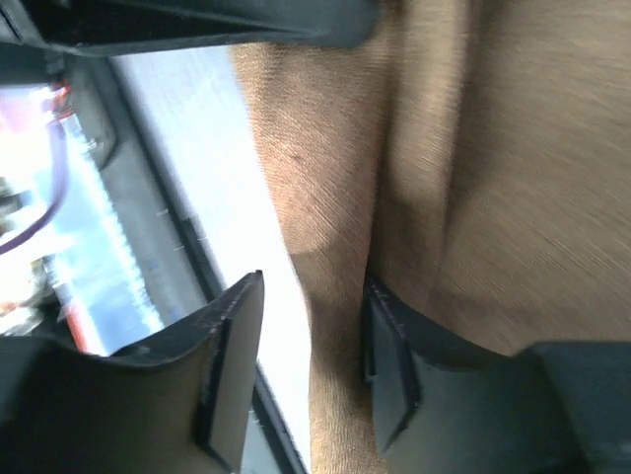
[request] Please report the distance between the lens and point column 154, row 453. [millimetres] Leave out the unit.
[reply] 61
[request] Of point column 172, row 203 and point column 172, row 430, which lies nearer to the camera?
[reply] point column 172, row 430
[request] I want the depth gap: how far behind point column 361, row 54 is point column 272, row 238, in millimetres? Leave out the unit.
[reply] 84
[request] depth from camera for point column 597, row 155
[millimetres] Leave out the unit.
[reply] 88
